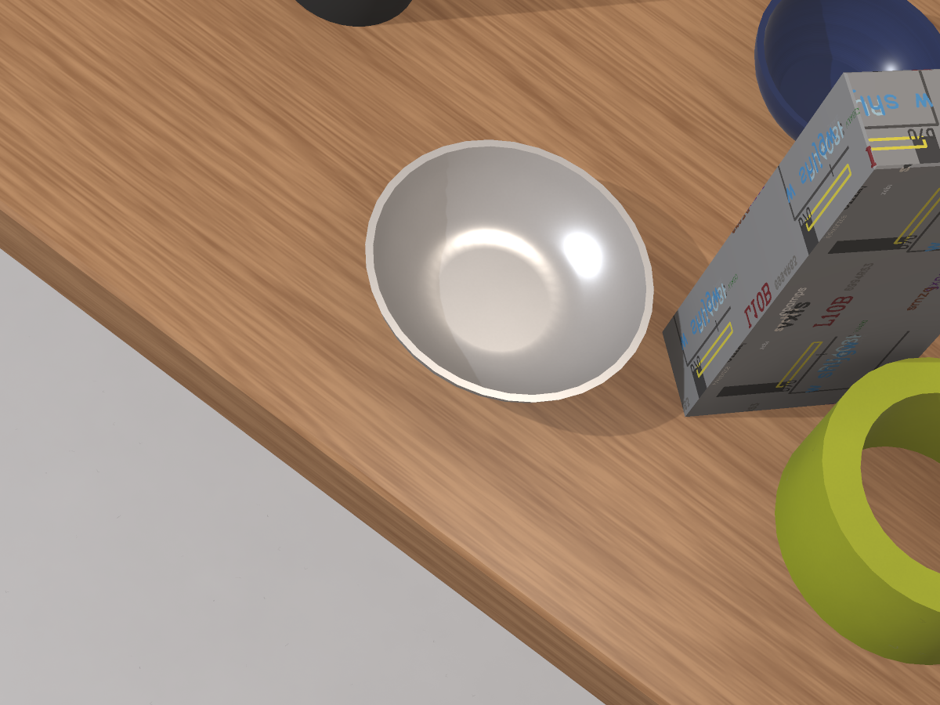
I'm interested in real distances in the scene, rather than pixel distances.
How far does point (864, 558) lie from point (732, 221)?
0.174m

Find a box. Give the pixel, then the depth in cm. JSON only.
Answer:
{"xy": [824, 258], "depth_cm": 83.4}

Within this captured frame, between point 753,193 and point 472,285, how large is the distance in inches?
5.35

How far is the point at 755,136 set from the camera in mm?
1011

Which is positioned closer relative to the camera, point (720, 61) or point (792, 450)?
point (792, 450)

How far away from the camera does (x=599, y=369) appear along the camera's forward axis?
2.992 feet

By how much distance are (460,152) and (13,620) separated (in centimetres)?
89.5

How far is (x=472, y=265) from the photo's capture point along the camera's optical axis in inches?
37.05

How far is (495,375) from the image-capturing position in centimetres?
91.8

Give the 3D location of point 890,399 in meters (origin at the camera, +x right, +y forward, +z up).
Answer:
(0.157, 0.909, -0.017)

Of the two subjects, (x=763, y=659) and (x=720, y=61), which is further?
(x=720, y=61)

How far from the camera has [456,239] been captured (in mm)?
945

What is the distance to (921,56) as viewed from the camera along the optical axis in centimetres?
102.4

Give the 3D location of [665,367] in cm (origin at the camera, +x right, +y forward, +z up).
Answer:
(7.6, 94.7, -0.6)

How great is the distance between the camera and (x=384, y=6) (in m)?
0.976

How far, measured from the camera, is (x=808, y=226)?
2.714 feet

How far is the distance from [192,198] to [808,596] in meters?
0.278
